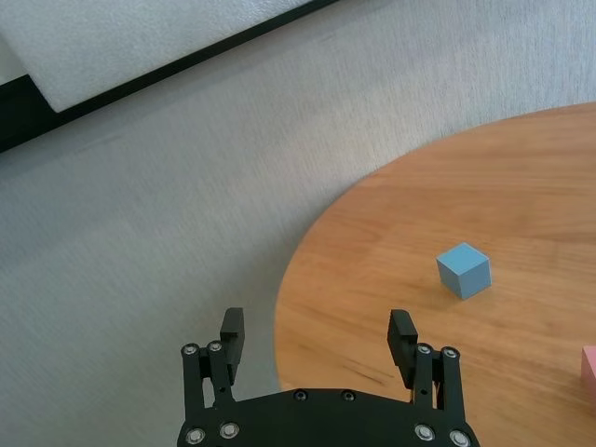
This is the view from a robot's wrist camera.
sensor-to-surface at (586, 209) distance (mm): 343
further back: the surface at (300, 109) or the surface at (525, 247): surface at (300, 109)
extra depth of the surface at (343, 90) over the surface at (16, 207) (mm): 83
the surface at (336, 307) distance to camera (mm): 359
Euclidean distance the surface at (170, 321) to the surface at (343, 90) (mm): 418
